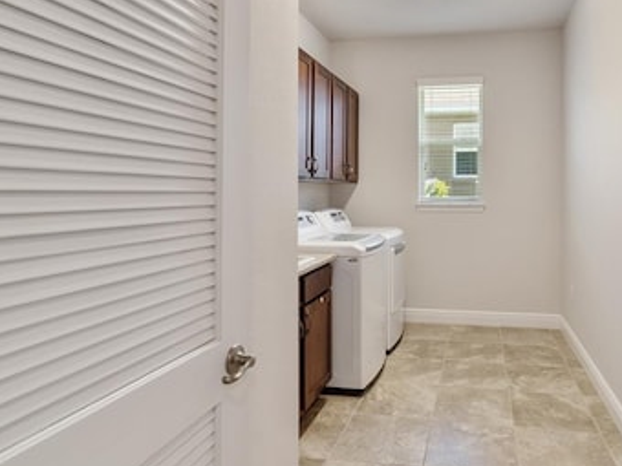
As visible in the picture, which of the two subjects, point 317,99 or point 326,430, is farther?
point 317,99

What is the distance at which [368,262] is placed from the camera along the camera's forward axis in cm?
295

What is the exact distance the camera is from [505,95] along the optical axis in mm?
3883

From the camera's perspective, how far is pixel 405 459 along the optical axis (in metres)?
2.17

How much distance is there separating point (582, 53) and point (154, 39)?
317 centimetres

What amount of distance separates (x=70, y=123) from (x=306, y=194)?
332cm

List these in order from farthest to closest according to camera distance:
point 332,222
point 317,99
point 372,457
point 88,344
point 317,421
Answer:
point 332,222
point 317,99
point 317,421
point 372,457
point 88,344

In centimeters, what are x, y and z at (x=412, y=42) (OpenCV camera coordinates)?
(97, -179, 414)

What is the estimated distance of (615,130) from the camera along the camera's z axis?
2208 millimetres

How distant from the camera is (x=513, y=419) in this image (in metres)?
2.42

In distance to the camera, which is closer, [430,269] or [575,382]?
[575,382]

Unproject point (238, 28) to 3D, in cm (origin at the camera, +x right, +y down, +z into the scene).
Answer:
(-15, -46, 105)

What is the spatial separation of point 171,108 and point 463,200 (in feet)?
12.1

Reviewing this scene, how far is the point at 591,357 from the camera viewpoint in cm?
279

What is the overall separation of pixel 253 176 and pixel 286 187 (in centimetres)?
27

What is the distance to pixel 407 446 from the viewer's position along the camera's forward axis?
228cm

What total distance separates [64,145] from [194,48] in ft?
1.12

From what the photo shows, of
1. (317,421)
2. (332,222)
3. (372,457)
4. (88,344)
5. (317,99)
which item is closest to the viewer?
(88,344)

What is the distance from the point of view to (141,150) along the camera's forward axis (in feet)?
2.72

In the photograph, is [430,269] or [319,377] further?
[430,269]

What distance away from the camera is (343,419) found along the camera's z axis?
8.59ft

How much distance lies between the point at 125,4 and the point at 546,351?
3565 mm

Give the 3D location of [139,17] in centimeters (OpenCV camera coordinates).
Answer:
(-27, -36, 81)
